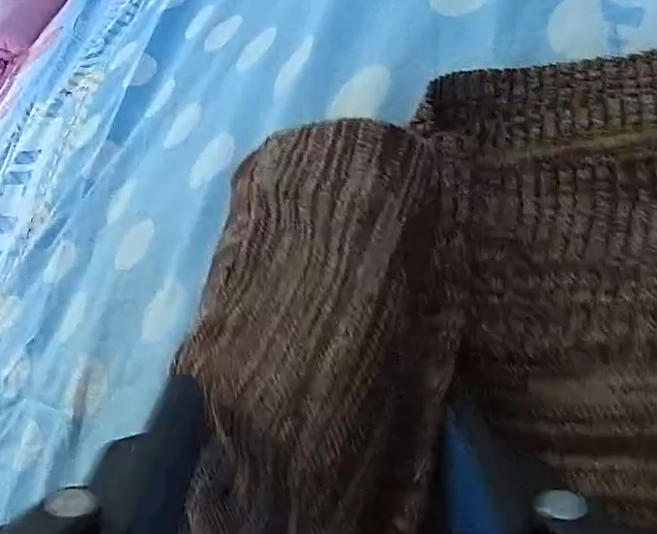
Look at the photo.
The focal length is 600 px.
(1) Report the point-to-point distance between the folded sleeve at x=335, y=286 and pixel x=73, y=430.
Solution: 17.6 cm
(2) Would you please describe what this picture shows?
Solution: A brown knitted garment lies on a light blue spotted sheet, with dark gripper fingers at the bottom edge and something pink in the top left corner.
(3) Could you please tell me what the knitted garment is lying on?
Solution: The knitted garment is lying on a light blue sheet with white spots.
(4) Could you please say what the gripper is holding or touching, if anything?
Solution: The brown knitted garment
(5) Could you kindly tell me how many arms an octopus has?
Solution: An octopus has eight arms.
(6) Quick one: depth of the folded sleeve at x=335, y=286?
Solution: 11.8 cm
